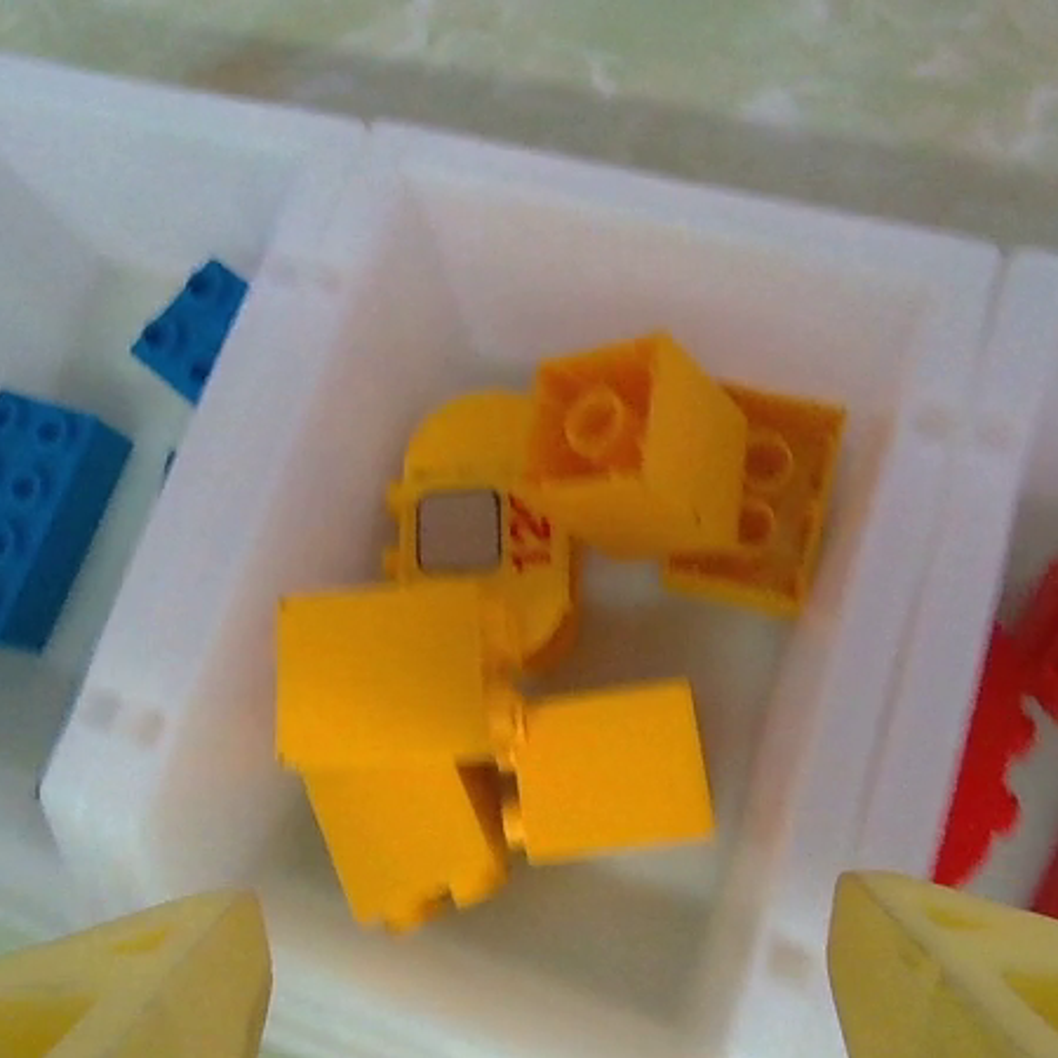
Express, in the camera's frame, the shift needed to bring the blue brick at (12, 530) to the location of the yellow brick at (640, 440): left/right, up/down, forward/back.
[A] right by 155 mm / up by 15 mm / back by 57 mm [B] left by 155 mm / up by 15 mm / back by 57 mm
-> A
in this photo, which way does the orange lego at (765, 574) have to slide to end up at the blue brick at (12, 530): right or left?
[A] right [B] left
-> B
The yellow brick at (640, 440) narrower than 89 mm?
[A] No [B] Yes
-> B
